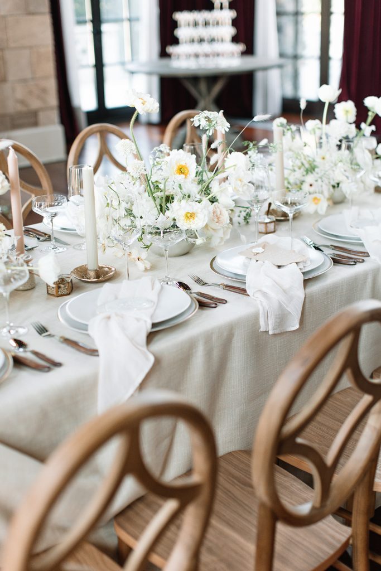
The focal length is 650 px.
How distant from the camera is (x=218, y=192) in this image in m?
1.73

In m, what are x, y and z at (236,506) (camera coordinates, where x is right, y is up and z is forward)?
(0.09, -0.41, 1.22)

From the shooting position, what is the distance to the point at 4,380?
44.8 inches

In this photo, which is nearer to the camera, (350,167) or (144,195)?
(144,195)

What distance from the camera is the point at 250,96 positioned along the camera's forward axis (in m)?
8.09

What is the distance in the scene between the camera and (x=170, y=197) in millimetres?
1684

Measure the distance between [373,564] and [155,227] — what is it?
103 centimetres

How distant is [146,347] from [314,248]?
684mm

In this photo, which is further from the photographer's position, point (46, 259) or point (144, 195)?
point (144, 195)

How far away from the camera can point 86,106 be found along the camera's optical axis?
7.57 meters

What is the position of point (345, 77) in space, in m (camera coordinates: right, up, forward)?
(1.62, 2.18, 6.85)

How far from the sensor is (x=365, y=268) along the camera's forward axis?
5.37 ft

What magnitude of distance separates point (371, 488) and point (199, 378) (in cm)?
39

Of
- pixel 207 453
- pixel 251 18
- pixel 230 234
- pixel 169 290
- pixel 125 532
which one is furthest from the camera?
pixel 251 18

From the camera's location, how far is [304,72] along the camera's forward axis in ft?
24.8

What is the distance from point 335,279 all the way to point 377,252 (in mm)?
170

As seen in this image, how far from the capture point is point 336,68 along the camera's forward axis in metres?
7.19

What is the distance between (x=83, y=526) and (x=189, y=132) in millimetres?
2284

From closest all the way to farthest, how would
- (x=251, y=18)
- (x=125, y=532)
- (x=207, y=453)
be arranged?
(x=207, y=453)
(x=125, y=532)
(x=251, y=18)

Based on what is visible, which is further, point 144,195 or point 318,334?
point 144,195

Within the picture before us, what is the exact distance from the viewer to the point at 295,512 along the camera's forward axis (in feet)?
3.10

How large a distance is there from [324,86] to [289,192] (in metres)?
0.58

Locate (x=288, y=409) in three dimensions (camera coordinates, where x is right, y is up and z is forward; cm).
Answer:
(12, -15, 81)
